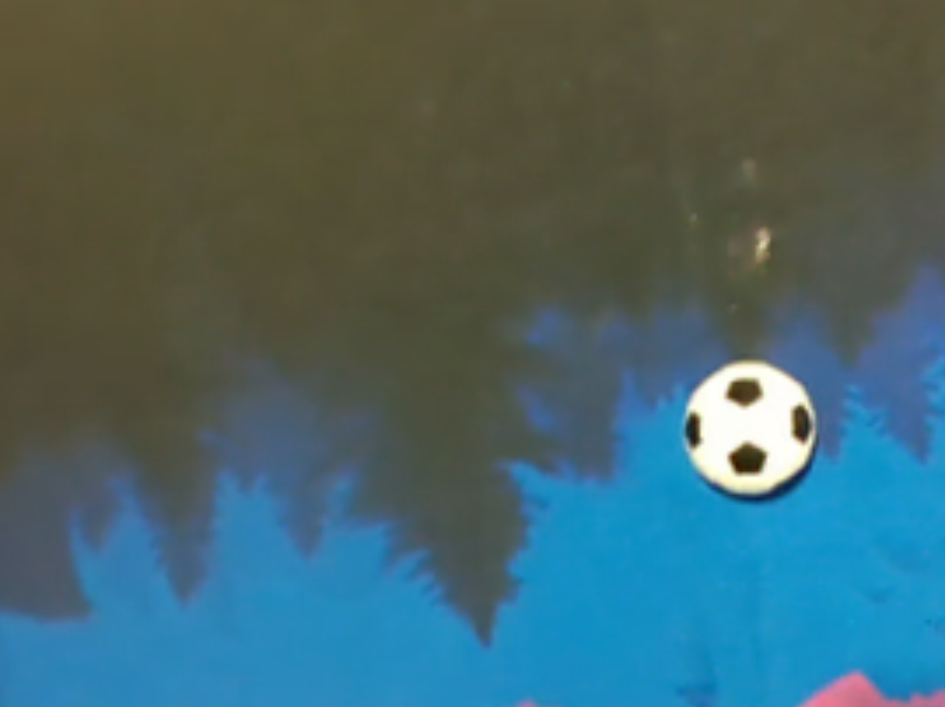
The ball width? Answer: About 3.5 centimetres across.
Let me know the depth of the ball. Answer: The ball sits about 41.7 centimetres away.
